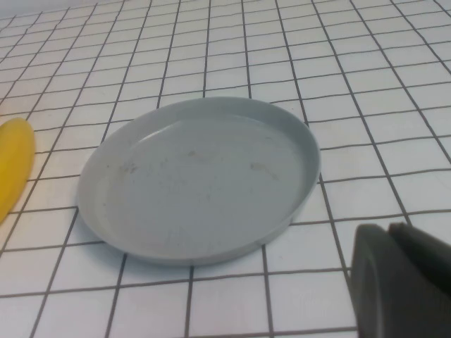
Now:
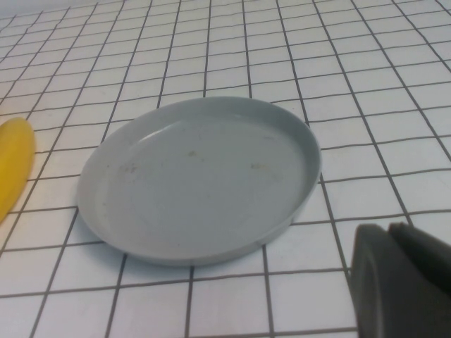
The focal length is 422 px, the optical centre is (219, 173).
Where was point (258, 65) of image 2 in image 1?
[258, 65]
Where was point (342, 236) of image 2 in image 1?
[341, 236]
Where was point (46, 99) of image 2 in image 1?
[46, 99]
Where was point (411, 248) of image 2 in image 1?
on the gripper
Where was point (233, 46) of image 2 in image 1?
[232, 46]
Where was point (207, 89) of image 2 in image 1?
[207, 90]
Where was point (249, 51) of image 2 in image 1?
[249, 51]
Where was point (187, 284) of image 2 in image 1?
[186, 284]
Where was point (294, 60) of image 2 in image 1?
[294, 61]
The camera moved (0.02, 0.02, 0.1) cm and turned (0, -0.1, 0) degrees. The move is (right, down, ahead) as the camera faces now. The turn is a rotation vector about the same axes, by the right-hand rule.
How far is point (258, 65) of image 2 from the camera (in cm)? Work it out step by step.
Same point in image 1: (258, 65)
Lens distortion: small
With the camera's turn undone = (258, 65) rotated by (0, 0.1, 0) degrees = (259, 65)
Parallax in x = 259 − 258 = 1 px, too small to triangulate
Depth ≈ 47.0 cm
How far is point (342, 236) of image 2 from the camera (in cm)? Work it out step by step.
Same point in image 1: (341, 236)
Lens distortion: small
With the camera's turn undone = (341, 236) rotated by (0, 0.1, 0) degrees = (342, 236)
Parallax in x = 342 − 342 = 0 px, too small to triangulate
Depth ≈ 28.4 cm
